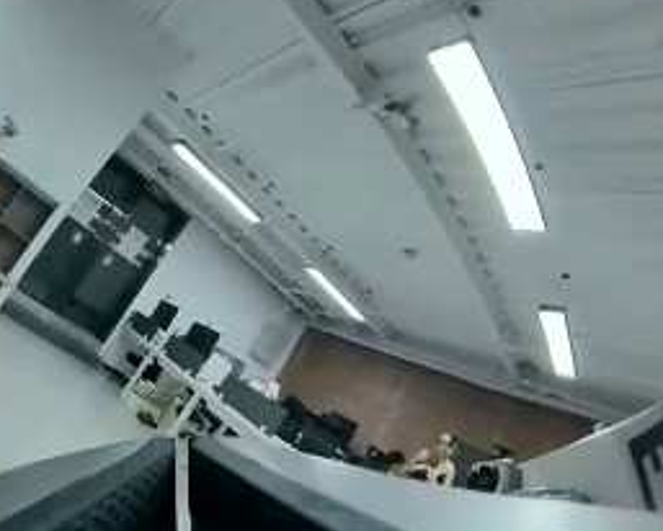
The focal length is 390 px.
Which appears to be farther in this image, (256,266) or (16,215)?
(256,266)

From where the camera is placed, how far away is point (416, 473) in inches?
129.13

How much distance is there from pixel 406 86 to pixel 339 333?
3849 millimetres

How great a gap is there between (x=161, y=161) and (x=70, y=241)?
4.308 ft

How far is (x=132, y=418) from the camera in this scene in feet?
10.912

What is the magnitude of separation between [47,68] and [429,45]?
2.260m

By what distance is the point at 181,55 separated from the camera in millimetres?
2553

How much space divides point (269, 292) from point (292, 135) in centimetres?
219.9

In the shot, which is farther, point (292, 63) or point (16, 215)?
point (292, 63)

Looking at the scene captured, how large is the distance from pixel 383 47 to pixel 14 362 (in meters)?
3.431

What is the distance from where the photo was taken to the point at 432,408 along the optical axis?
4.829 metres

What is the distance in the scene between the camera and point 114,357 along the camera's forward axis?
3800 mm

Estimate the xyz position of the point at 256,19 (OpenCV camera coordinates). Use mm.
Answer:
(-355, -1492, 2117)

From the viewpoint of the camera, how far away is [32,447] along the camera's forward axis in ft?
5.262

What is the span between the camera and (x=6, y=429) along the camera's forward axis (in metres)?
1.542

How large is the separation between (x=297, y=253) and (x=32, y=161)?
9.778 feet

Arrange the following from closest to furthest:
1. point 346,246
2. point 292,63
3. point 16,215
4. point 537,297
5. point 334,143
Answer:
point 16,215 → point 292,63 → point 334,143 → point 537,297 → point 346,246

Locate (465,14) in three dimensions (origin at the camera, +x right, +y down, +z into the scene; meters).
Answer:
(0.666, -1.084, 1.650)

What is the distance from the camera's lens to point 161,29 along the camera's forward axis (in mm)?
2402

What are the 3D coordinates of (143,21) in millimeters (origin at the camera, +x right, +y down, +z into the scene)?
(-1222, -1798, 2290)

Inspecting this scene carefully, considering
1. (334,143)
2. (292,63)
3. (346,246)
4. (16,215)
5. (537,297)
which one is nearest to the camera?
(16,215)

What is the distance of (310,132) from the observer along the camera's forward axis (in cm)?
294.7
